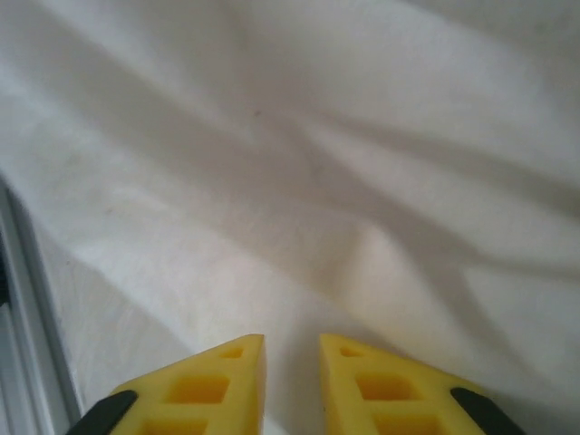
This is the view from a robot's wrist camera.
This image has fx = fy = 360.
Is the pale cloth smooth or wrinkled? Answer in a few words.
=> Wrinkled, with soft creases
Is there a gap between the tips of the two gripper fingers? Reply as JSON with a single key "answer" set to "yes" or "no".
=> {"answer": "yes"}
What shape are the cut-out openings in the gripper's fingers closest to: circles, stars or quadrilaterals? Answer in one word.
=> Quadrilaterals
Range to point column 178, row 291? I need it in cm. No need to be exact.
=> about 17 centimeters
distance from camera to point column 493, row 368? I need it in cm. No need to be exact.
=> about 10 centimeters
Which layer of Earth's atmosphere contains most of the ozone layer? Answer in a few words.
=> The stratosphere
